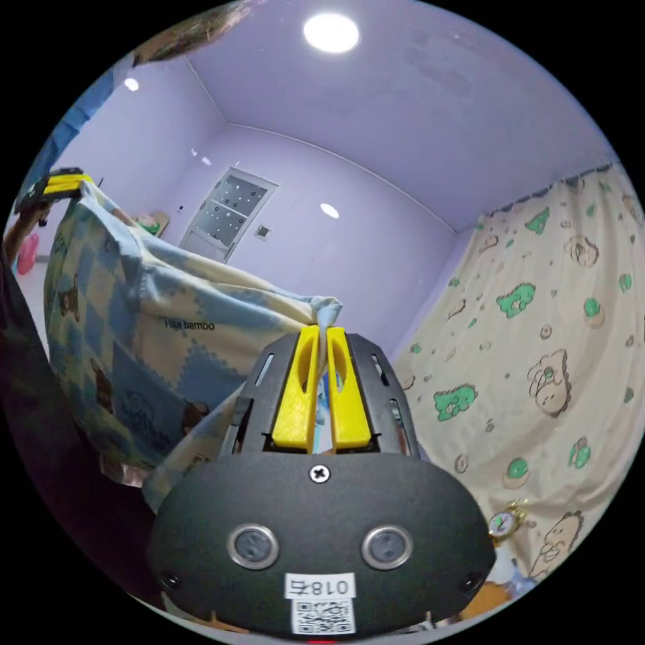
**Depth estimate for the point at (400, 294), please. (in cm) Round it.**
Approximately 203 cm.

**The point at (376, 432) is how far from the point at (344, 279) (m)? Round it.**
Approximately 2.05 m.

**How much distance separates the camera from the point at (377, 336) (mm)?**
Approximately 2122 mm.

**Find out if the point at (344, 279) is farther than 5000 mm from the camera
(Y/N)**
N.

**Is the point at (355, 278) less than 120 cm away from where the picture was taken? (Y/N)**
N.

